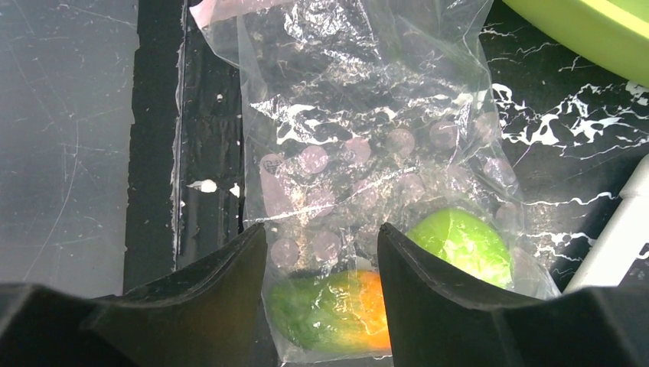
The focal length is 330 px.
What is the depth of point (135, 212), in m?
0.331
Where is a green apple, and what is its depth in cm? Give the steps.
Location: (459, 245)
Edge pixels: (424, 219), (511, 266)
Span in pixels = √((511 − 424)² + (266 − 219)²) = 99 px
Real span ≈ 6.5 cm
Distance = focal length × real span ÷ span in pixels = 330 × 6.5 ÷ 99 = 21.7 cm
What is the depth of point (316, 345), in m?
0.247
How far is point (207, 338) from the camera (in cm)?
7.5
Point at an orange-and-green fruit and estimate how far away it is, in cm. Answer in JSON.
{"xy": [329, 310], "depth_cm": 24.6}
